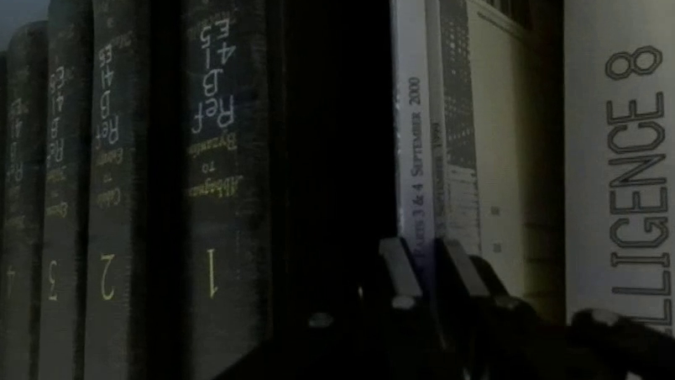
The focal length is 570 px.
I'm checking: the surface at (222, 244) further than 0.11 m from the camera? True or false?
True
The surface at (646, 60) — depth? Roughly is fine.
About 0.17 m
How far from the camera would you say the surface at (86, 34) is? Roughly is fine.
About 0.24 m
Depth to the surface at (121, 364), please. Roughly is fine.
About 0.19 m
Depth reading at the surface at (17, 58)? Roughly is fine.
About 0.29 m
